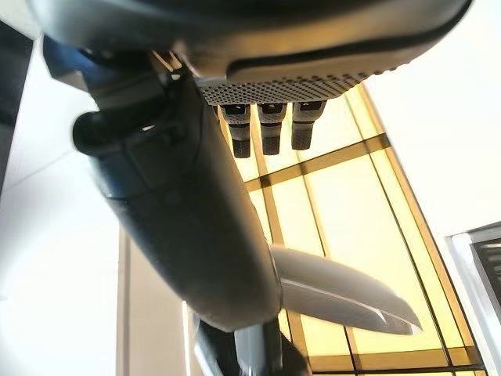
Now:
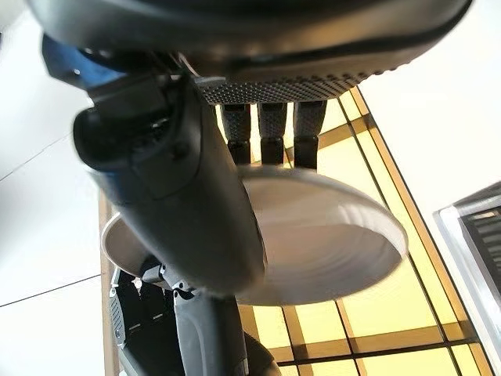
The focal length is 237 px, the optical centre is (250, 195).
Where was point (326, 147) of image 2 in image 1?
[337, 164]
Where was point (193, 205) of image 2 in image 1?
on the gripper
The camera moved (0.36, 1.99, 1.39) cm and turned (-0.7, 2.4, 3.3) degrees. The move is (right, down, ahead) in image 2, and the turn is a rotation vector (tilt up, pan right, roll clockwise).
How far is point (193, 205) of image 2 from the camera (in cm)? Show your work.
In image 1: it moves with the camera, so can't triangulate
Depth ≈ 6.8 cm
